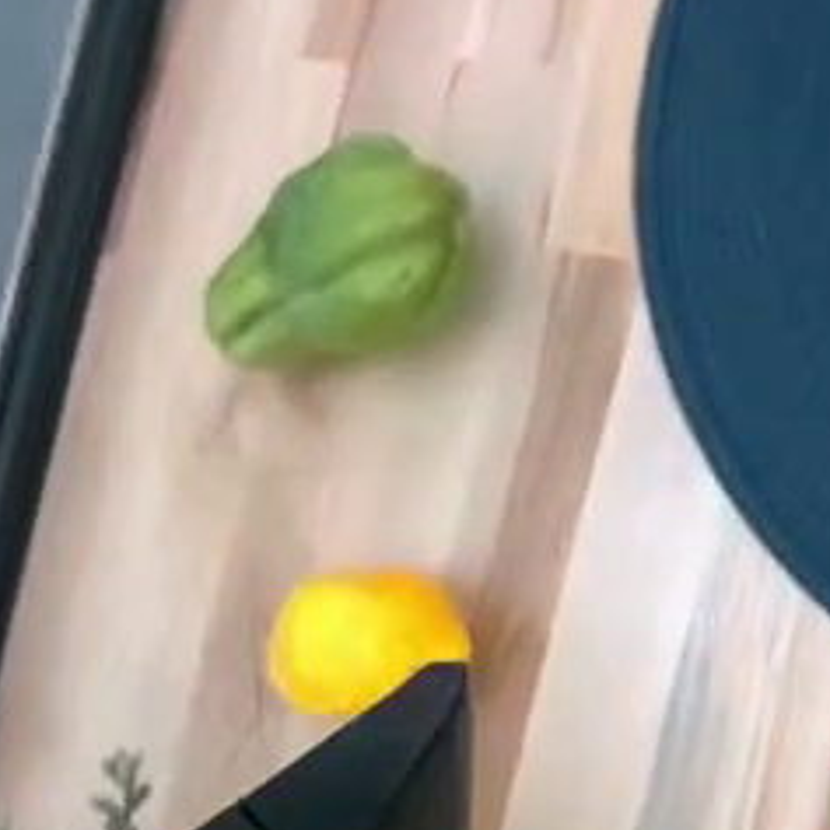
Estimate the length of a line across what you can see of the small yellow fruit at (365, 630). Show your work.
Actual span ~ 6.3 cm
Opposite edges: (269, 677), (446, 592)
Apparent span = sqrt((446 - 269)**2 + (677 - 592)**2) = 196 px
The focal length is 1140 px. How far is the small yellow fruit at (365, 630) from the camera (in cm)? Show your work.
Distance = focal length * actual span / apparent span = 1140 * 6.3 / 196 = 36.6 cm
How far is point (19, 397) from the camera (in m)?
0.45
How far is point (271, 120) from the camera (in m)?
0.43
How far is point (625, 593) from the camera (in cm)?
36.6
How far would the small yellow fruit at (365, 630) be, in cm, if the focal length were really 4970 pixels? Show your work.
Distance = focal length * actual span / apparent span = 4970 * 6.3 / 196 = 159.8 cm
